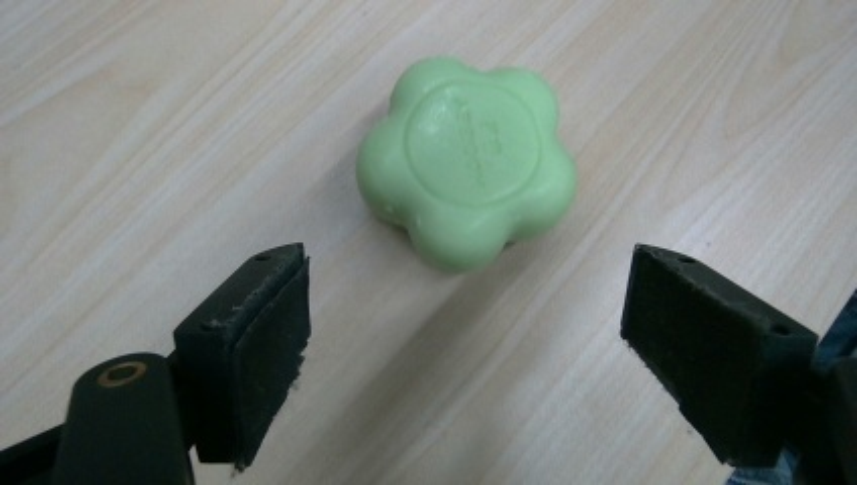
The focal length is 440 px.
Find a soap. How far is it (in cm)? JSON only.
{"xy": [465, 158], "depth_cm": 12.1}
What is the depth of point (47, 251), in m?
0.148
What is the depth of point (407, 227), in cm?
12.8
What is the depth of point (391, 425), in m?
0.141
